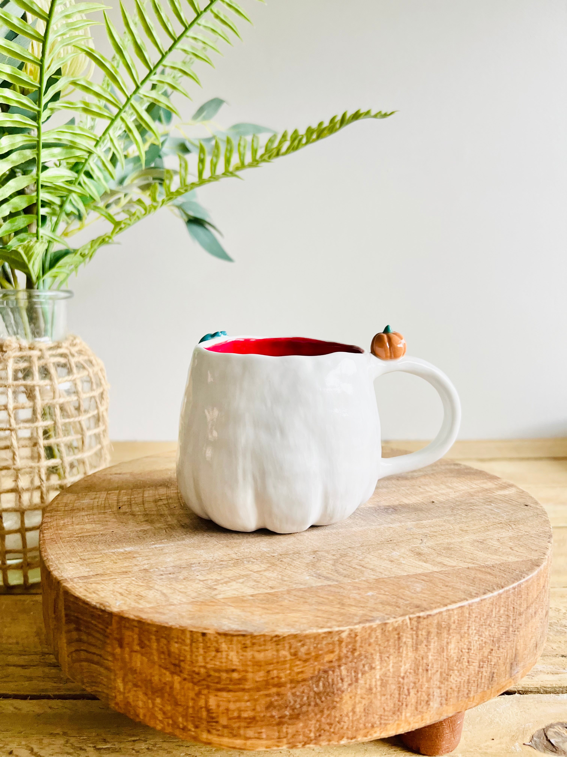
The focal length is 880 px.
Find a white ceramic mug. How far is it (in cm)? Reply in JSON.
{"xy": [290, 431], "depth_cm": 41.4}
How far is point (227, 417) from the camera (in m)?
0.417
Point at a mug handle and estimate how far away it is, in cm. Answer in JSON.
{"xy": [447, 414], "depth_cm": 47.2}
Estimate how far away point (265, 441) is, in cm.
41.3
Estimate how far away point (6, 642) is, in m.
0.499
